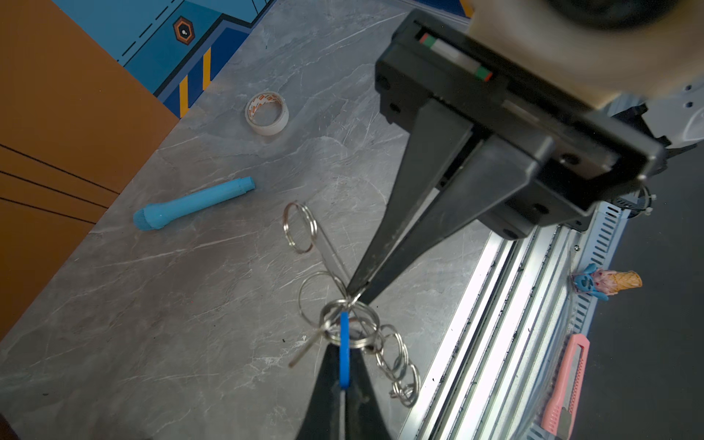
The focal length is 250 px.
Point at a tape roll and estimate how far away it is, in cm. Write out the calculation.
Location: (267, 96)
Edges: (247, 122), (286, 105)
Size in the image = √((286 - 247)² + (122 - 105)²) = 43 px
True size ≈ 9.2 cm
Depth = focal length × true size / size in the image = 250 × 9.2 / 43 = 53.5 cm
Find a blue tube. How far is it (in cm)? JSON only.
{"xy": [152, 217], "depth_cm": 47.2}
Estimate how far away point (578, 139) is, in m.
0.087
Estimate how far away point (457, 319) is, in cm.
42.3
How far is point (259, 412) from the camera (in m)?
0.404
